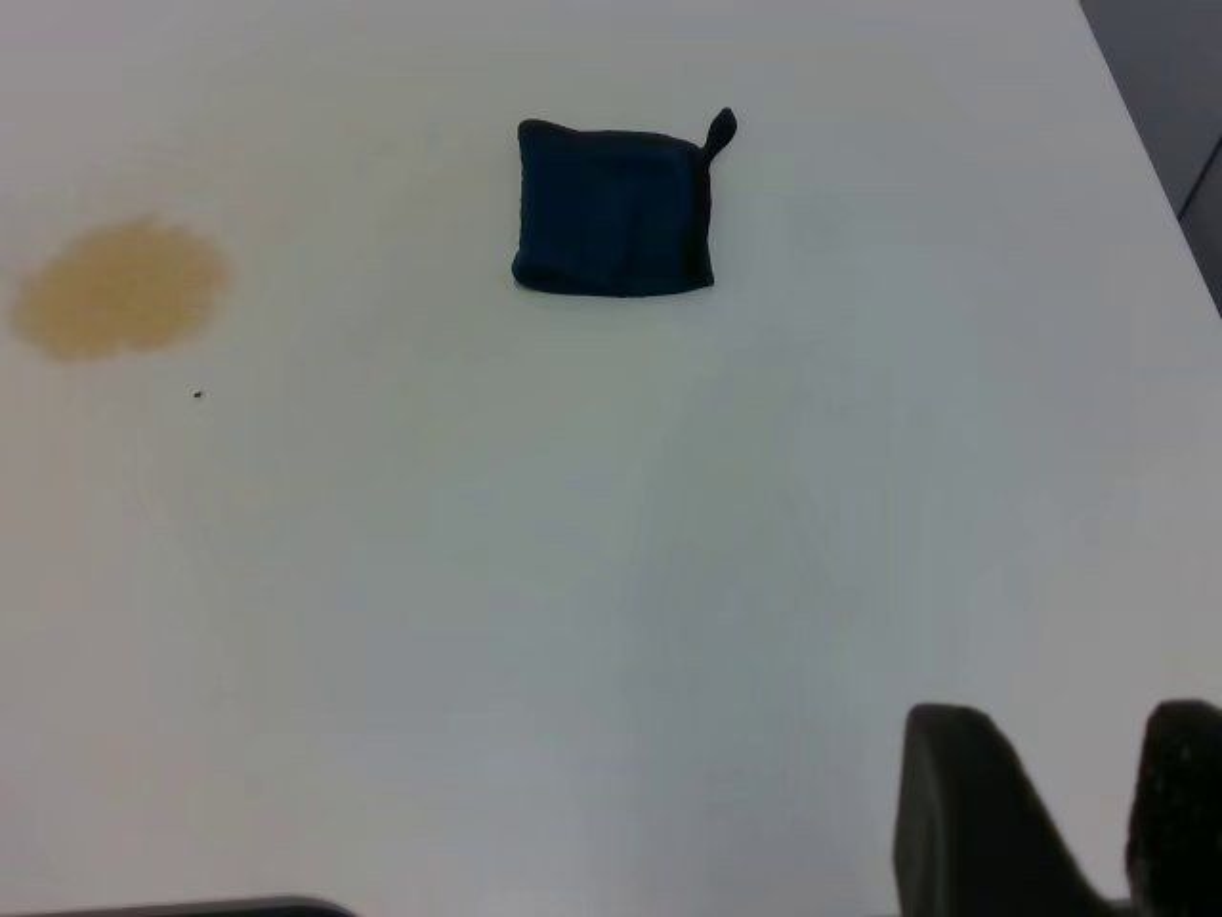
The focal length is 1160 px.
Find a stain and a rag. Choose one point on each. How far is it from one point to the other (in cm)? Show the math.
Stain: pixel (121, 289), depth ~ 61.3 cm
Rag: pixel (613, 211), depth ~ 63.2 cm
Difference across the image ~ 26.2 cm
Depth difference = 63.2 - 61.3 = 1.9 cm
Total distance = sqrt(difference across the image**2 + depth difference**2) = sqrt(26.2**2 + 1.9**2) = 26.3 cm
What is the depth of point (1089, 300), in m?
0.604
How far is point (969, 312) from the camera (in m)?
0.601
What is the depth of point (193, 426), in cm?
56.6
